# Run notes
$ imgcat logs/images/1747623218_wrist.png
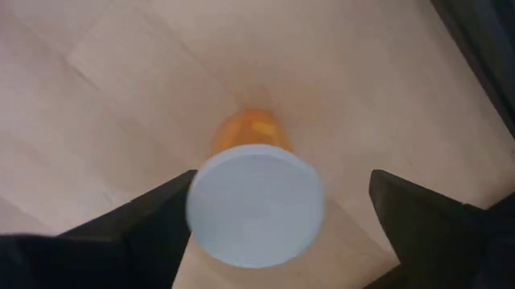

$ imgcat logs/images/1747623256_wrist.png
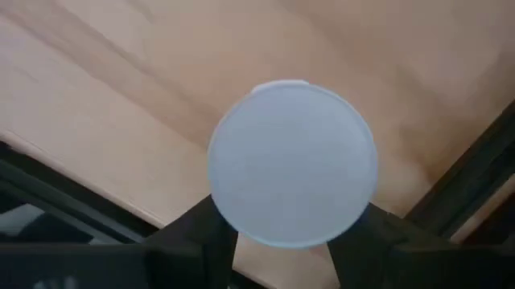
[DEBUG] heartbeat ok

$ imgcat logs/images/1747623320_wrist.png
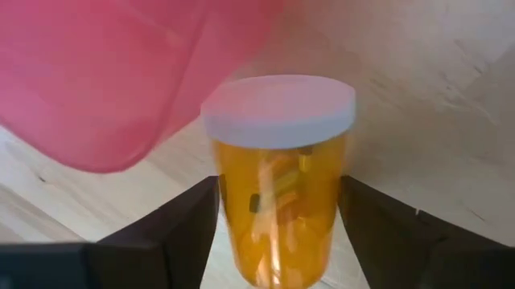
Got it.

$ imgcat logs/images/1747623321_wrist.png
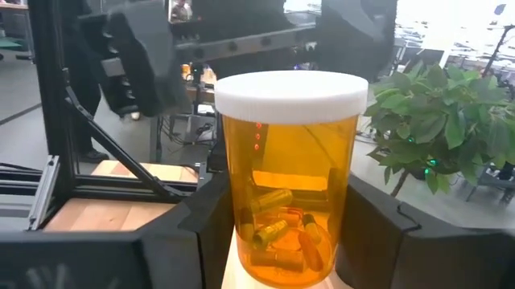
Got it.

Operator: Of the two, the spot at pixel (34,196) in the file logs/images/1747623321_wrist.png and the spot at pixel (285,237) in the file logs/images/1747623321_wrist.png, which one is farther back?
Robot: spot at pixel (34,196) in the file logs/images/1747623321_wrist.png
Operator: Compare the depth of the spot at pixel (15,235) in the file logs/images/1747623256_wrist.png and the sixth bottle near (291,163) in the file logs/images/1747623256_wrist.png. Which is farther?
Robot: spot at pixel (15,235) in the file logs/images/1747623256_wrist.png
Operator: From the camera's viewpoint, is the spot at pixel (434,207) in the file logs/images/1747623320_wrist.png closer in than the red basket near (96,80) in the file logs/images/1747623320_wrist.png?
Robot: Yes
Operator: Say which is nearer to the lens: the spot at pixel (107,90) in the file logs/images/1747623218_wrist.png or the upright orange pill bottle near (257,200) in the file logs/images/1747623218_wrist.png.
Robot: upright orange pill bottle near (257,200) in the file logs/images/1747623218_wrist.png
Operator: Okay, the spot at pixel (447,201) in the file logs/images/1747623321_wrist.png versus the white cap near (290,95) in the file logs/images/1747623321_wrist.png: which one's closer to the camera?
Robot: white cap near (290,95) in the file logs/images/1747623321_wrist.png
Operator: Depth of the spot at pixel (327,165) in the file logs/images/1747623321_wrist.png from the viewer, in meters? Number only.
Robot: 0.076
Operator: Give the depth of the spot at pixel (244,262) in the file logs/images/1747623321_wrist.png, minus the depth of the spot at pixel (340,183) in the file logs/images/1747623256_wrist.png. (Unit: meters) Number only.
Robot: 0.029
